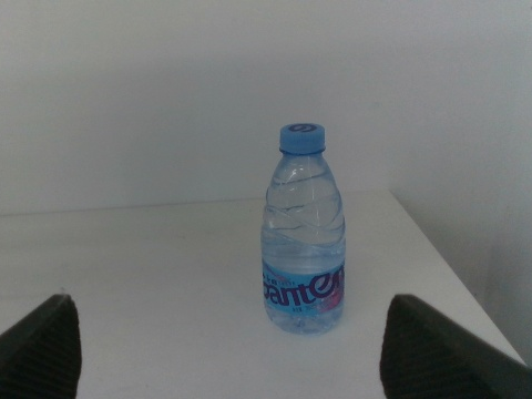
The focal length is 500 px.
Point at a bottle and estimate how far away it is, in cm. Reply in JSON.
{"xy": [305, 222], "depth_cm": 36.8}
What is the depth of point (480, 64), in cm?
58.6
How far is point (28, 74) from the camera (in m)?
0.601
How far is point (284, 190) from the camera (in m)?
0.369
